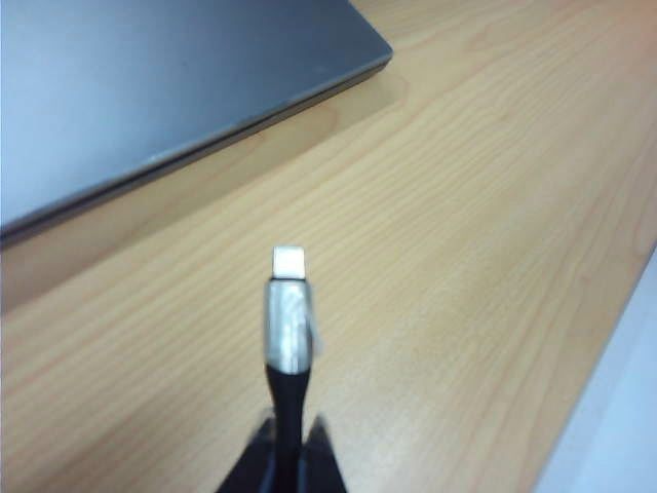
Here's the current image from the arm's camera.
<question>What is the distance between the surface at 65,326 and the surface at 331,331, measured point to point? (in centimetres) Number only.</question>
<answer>9.5</answer>
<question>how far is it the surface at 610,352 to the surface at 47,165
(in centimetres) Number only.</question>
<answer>27.9</answer>
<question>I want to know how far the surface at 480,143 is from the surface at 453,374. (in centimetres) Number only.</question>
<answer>15.6</answer>
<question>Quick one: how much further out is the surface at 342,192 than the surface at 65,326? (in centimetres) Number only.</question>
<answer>7.6</answer>
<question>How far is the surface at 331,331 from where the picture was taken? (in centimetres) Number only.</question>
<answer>19.2</answer>
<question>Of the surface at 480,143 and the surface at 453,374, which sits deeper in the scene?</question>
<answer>surface at 480,143</answer>
